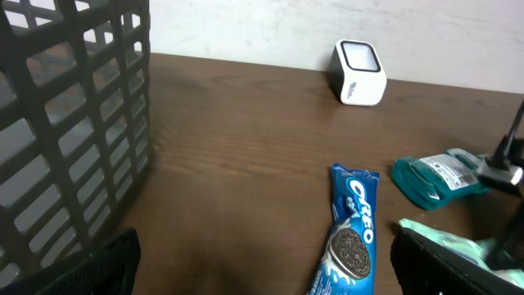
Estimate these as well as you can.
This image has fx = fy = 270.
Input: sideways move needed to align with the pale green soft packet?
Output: For the pale green soft packet: 21.9 cm right.
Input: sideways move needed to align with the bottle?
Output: For the bottle: 21.8 cm right.
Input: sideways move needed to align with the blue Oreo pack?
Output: For the blue Oreo pack: 7.2 cm right.
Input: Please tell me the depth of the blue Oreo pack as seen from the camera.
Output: 23.2 cm, roughly.
